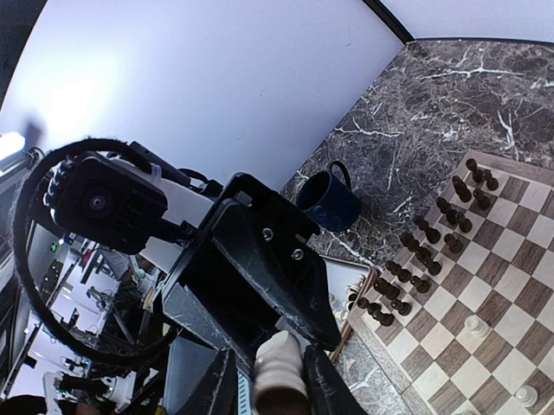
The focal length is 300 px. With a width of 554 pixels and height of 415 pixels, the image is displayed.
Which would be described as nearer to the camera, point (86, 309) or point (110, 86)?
point (110, 86)

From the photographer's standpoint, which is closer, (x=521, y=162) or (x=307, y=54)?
(x=521, y=162)

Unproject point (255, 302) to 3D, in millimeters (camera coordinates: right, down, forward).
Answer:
(-8, 54, 165)

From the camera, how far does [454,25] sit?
0.50 metres

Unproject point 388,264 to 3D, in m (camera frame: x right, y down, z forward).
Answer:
(0.136, 0.065, 0.317)

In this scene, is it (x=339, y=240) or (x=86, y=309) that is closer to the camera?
(x=339, y=240)

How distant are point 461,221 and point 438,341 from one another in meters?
0.13

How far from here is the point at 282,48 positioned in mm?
733

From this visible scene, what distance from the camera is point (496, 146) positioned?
324 mm

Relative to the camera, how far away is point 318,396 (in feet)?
0.22

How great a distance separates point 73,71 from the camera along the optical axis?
0.67 meters

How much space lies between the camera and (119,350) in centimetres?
313.5

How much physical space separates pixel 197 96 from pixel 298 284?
0.73 m

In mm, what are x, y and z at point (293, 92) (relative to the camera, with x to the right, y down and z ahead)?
(68, -326, 790)

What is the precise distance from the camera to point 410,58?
0.64 meters

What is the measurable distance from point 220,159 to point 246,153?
7.7cm

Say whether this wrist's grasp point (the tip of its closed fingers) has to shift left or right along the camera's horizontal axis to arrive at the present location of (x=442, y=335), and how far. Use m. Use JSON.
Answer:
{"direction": "right", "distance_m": 0.176}

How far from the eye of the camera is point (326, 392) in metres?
0.07

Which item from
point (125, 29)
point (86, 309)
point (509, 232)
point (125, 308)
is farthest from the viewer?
point (125, 308)

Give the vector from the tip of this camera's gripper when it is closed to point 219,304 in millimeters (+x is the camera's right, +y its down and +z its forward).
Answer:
(-24, -6, 43)

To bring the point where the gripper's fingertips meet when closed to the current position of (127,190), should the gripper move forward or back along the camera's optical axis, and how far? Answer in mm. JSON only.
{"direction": "forward", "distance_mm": 30}

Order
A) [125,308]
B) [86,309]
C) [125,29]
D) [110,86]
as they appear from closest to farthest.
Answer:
[125,29] → [110,86] → [86,309] → [125,308]

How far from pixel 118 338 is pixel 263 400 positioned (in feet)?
13.23

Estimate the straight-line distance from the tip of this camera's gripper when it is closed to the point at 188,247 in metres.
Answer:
0.09

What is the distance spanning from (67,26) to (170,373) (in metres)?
1.07

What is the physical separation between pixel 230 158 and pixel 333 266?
0.49 metres

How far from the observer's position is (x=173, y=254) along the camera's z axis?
0.17m
